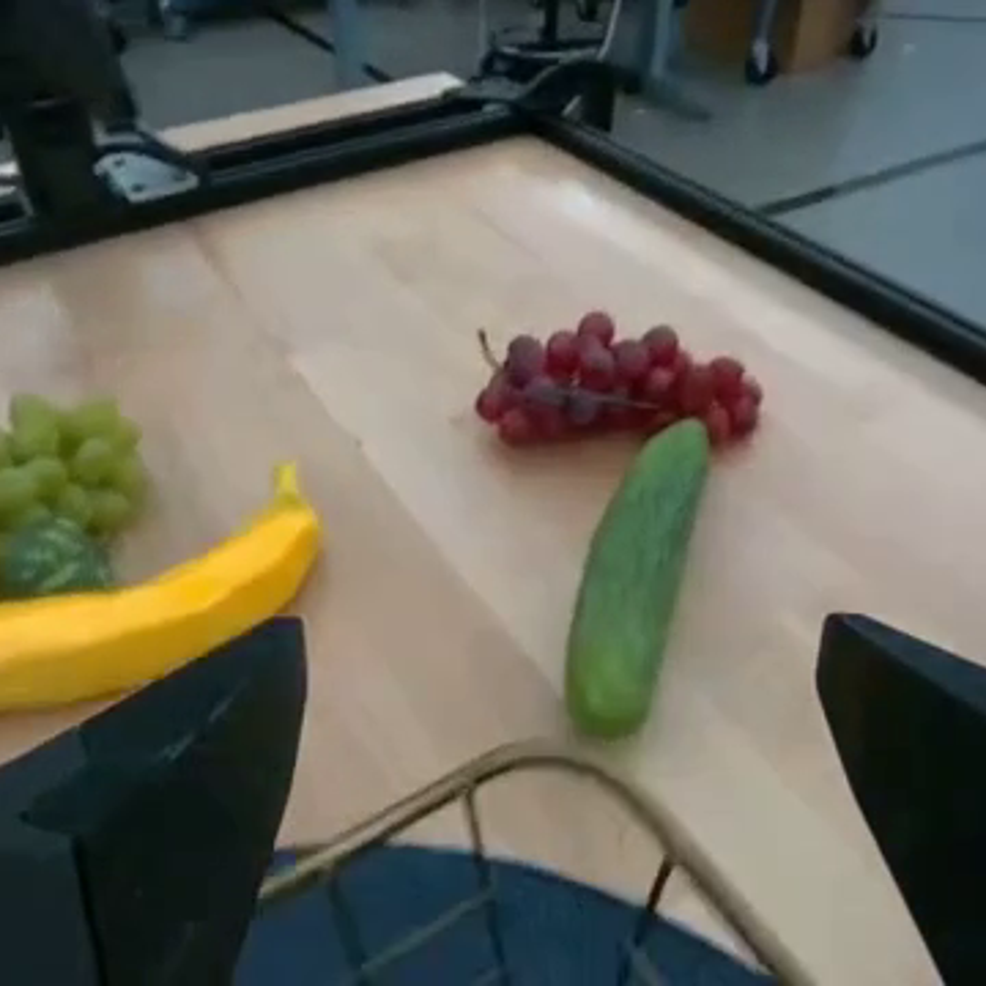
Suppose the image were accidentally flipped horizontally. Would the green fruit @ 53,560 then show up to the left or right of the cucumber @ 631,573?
right
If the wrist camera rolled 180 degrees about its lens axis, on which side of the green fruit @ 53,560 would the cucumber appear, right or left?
left
